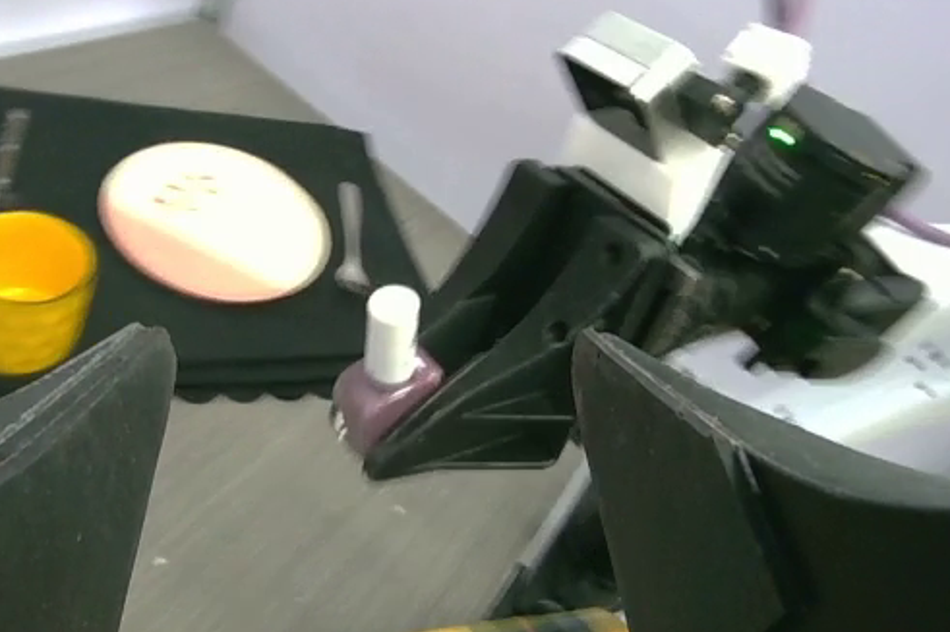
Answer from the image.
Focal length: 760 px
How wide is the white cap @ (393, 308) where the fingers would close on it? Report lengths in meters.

approx. 0.015 meters

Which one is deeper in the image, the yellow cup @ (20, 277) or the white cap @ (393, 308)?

the yellow cup

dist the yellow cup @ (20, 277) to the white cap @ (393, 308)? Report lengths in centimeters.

approx. 43.1 centimeters

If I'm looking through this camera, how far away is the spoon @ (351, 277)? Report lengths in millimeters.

approx. 734 millimeters

